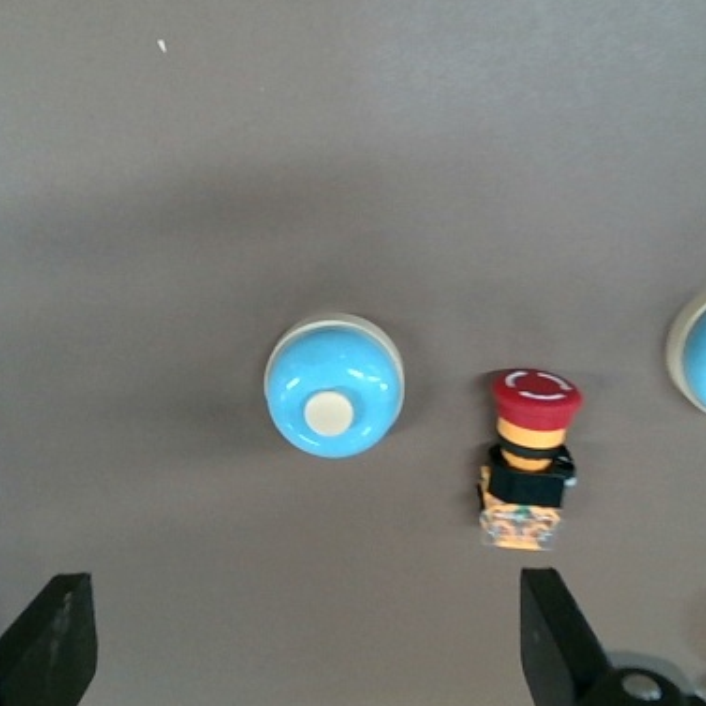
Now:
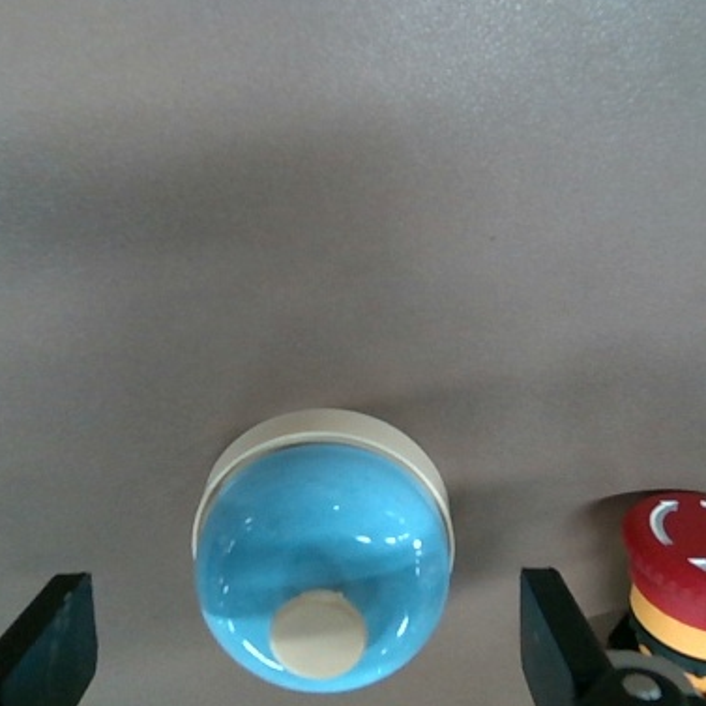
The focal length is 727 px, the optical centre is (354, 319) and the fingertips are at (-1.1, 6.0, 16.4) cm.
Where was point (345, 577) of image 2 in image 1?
[344, 387]
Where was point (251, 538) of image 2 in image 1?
[299, 367]
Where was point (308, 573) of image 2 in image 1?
[326, 385]
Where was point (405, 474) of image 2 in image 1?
[378, 344]
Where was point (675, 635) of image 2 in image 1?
[517, 434]
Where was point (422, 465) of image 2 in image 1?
[388, 343]
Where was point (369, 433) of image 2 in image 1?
[361, 324]
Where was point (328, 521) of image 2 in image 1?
[338, 361]
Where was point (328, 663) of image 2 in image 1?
[332, 426]
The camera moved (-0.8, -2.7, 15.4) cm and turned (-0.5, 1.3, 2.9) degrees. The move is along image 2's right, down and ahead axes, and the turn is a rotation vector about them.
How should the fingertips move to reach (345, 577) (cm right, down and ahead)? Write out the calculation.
In image 1: (344, 387)
Lens distortion: small
Without the rotation = (344, 387) rotated by (0.5, -1.3, -2.9) degrees = (331, 381)
Disparity in y = 381 − 577 = -196 px
Pixels from centre = 381 − 319 = 62 px
Depth = (focal length × move down − pixels from centre × move ahead) ÷ disparity = (727 × (-2.7) − 62 × 15.4) ÷ (-196) = (-1962.9 − 954.8) ÷ (-196) = -2917.7 ÷ (-196) = 14.9 cm
Right of the camera = (x − centre x) × depth ÷ focal length = (345 − 354) × 14.9 ÷ 727 = -0.2 cm
Down from the camera = (y − centre y) × depth ÷ focal length = (577 − 319) × 14.9 ÷ 727 = 5.3 cm
Offset = (right, down, depth) − fingertips = (-0.2, 5.3, 14.9) − (-1.1, 6.0, 16.4) = (0.9, -0.7, -1.5) cm
Between the fingers? yes
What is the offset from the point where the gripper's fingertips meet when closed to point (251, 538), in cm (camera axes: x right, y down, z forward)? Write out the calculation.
In image 1: (299, 367)
Lens distortion: small
Without the rotation = (299, 367) rotated by (0.5, -1.3, -2.9) degrees = (285, 364)
Disparity in y = 364 − 538 = -174 px
Pixels from centre = 364 − 319 = 45 px
Depth = (focal length × move down − pixels from centre × move ahead) ÷ disparity = (727 × (-2.7) − 45 × 15.4) ÷ (-174) = (-1962.9 − 693) ÷ (-174) = -2655.9 ÷ (-174) = 15.3 cm
Right of the camera = (x − centre x) × depth ÷ focal length = (251 − 354) × 15.3 ÷ 727 = -2.2 cm
Down from the camera = (y − centre y) × depth ÷ focal length = (538 − 319) × 15.3 ÷ 727 = 4.6 cm
Offset = (right, down, depth) − fingertips = (-2.2, 4.6, 15.3) − (-1.1, 6.0, 16.4) = (-1.1, -1.4, -1.1) cm
Between the fingers? maybe
